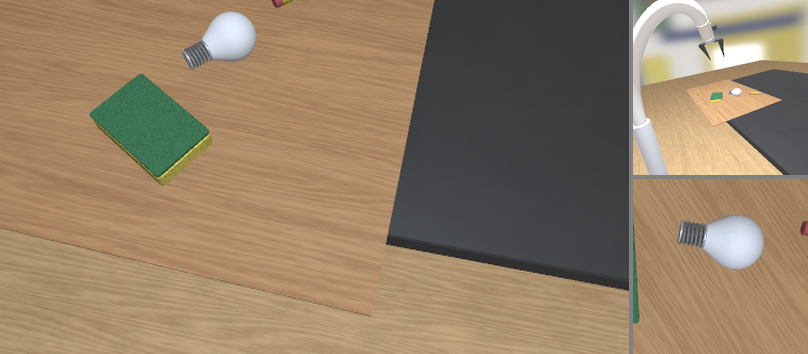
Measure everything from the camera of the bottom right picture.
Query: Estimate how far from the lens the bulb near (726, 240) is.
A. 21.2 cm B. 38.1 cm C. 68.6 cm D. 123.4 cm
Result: B
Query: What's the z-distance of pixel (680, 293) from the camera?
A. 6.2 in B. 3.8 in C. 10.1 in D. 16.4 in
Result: D
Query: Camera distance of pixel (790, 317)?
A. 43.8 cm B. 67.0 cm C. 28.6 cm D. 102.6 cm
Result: A
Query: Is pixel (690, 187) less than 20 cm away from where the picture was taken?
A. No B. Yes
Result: A
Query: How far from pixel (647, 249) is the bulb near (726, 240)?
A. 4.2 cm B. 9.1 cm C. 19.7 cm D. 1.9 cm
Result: B
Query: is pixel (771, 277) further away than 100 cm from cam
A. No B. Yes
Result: A
